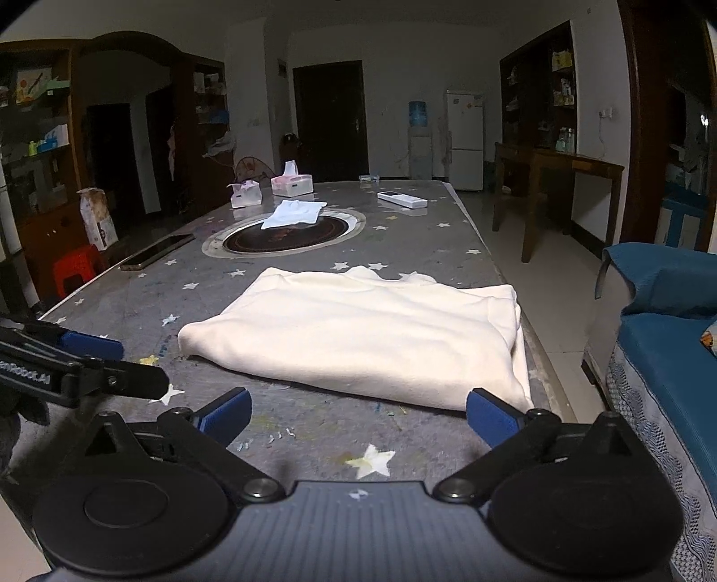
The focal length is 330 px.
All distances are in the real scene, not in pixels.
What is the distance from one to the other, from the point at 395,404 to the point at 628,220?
95.53 inches

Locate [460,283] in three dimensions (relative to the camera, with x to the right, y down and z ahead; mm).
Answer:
(114, -29, 361)

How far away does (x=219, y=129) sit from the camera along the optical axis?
359.4 cm

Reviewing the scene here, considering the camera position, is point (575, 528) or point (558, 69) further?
point (558, 69)

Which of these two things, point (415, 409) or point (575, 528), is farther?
point (415, 409)

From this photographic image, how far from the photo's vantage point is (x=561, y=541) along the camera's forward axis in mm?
35

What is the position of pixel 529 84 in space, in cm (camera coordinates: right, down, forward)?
(207.0, -272.6, 295.0)

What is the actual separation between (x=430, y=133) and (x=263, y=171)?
2415mm

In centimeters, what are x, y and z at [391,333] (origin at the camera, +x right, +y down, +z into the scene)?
(2.4, 1.7, 23.9)

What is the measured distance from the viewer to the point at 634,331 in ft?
2.383

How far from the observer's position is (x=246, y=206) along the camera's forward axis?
860mm

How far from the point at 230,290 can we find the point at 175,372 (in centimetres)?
15.6

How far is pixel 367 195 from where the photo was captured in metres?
0.841

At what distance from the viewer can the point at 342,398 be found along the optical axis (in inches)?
8.73

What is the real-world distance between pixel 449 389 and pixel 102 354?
264mm

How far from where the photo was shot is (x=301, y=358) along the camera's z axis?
22.6cm

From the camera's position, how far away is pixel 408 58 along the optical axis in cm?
374.0

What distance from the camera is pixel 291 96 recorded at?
4.182 metres

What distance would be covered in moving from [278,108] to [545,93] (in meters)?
3.431

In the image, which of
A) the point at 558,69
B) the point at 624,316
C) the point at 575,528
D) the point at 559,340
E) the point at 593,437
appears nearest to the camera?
the point at 575,528

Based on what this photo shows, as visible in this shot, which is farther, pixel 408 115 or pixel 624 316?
pixel 408 115

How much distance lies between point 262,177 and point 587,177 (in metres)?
3.704

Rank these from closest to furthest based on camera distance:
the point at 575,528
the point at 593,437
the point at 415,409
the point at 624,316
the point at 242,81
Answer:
the point at 575,528 < the point at 593,437 < the point at 415,409 < the point at 624,316 < the point at 242,81
